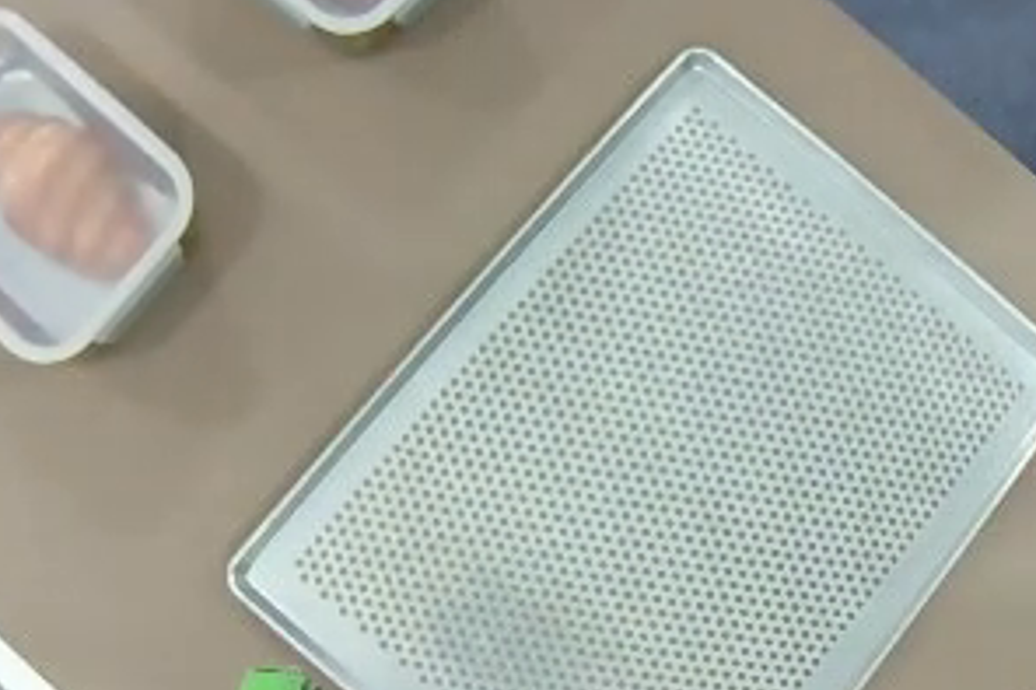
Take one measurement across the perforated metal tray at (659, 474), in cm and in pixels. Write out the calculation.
True size ≈ 30.8 cm
Edge pixels: (456, 306), (878, 668)
Apparent size = √((878 − 456)² + (668 − 306)²) = 556 px
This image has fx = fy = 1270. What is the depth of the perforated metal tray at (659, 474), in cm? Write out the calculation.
Distance from the camera = focal length × true size / apparent size = 1270 × 30.8 / 556 = 70.4 cm
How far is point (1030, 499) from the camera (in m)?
0.72
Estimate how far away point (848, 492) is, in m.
0.70
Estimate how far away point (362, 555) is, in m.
0.66
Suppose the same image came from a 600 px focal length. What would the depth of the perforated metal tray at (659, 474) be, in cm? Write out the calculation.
Distance from the camera = focal length × true size / apparent size = 600 × 30.8 / 556 = 33.2 cm
